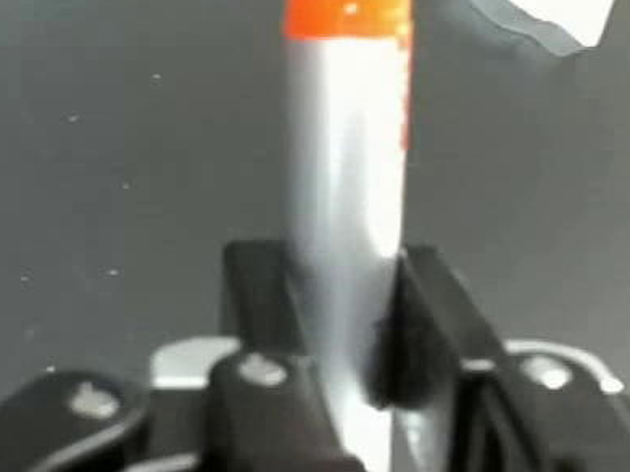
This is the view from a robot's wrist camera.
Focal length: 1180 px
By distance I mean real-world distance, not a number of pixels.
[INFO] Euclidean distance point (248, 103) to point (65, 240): 122 mm.
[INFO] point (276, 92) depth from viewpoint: 500 mm.
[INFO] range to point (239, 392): 125 mm.
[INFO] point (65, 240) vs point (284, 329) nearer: Point (284, 329).
